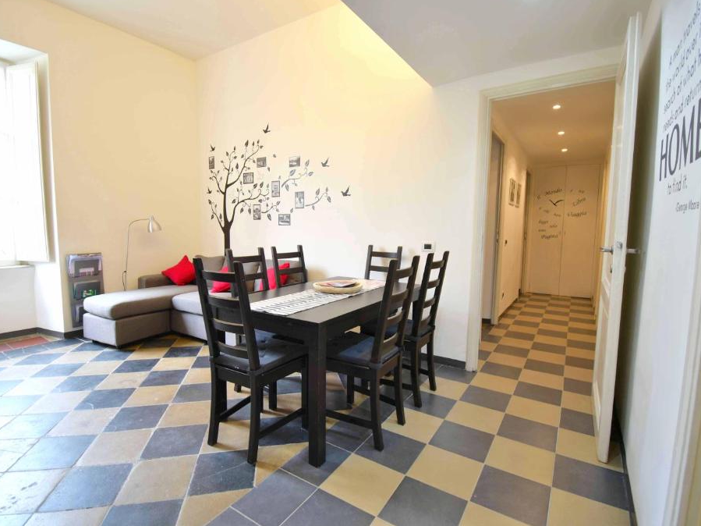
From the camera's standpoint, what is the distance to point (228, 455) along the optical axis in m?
1.85

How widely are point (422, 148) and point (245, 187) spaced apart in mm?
2237

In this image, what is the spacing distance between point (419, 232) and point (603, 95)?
2066 millimetres

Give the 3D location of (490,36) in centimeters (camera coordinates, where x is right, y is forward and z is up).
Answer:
(87, 228, 141)

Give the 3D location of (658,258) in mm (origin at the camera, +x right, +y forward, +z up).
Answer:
(1180, 1430, 17)

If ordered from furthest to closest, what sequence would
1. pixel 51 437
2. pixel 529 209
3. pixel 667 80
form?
pixel 529 209 > pixel 51 437 > pixel 667 80

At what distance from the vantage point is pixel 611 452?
1948 mm

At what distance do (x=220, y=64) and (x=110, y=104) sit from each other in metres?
1.39

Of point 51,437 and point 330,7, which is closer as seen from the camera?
point 51,437

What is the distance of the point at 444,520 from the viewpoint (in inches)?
58.3

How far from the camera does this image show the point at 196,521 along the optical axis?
4.69ft

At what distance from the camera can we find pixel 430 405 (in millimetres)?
2415

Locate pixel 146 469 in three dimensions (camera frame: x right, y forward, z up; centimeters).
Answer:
(-99, 173, -100)

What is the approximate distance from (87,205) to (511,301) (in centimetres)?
559

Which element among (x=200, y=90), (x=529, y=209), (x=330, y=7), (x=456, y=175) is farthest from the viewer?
(x=529, y=209)

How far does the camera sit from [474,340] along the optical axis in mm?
3014

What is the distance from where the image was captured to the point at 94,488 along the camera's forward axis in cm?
161

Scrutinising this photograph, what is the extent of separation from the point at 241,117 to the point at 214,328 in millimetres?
3258

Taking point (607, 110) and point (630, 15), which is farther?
point (607, 110)

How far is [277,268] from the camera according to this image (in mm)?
2960

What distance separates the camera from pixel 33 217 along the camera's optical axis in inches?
139

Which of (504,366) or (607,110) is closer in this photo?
(504,366)

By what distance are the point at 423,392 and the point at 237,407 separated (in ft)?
4.22
